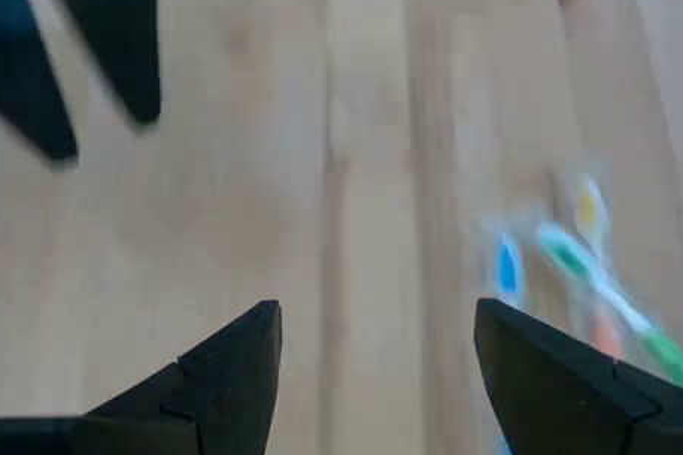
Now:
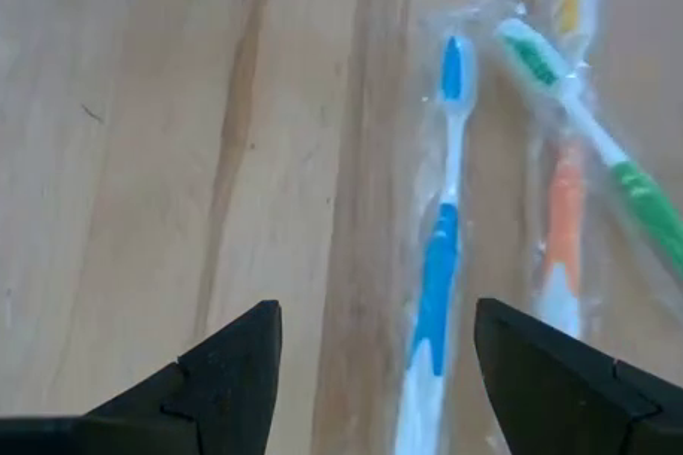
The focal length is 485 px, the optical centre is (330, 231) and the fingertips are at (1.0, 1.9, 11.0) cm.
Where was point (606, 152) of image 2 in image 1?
[634, 323]
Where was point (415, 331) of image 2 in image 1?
out of view
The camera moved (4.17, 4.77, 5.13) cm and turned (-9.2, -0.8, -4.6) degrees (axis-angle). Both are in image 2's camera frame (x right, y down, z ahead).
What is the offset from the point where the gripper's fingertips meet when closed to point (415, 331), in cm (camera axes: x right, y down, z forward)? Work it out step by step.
In image 1: out of view, so can't triangulate
Depth by eye: about 17.0 cm
Right of the camera = (x - centre x) * depth / focal length = (415 - 330) * 17.0 / 485 = 3.0 cm
Down from the camera = (y - centre y) * depth / focal length = (331 - 231) * 17.0 / 485 = 3.5 cm
Offset = (right, down, depth) - fingertips = (3.0, 3.5, 17.0) - (1.0, 1.9, 11.0) = (2.0, 1.6, 6.0) cm
Between the fingers? no
